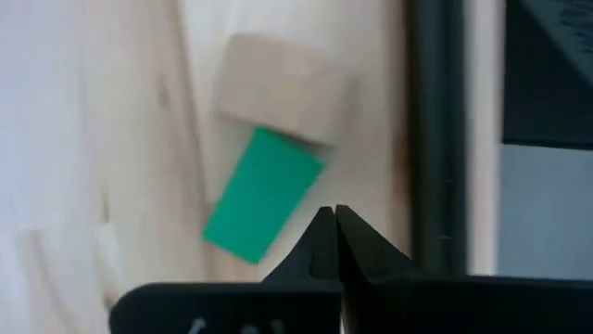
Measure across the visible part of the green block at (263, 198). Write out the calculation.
Real size ≈ 2.8 cm
Endpoints: (230, 180), (290, 213)
Size in pixels = √((290 − 230)² + (213 − 180)²) = 68 px
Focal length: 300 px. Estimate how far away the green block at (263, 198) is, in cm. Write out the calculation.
Depth = focal length × real size ÷ size in pixels = 300 × 2.8 ÷ 68 = 12.4 cm
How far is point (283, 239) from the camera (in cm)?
13.6
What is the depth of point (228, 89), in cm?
11.9
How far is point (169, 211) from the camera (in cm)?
13.2
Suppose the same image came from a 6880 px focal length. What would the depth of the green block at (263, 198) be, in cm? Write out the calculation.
Depth = focal length × real size ÷ size in pixels = 6880 × 2.8 ÷ 68 = 283.3 cm
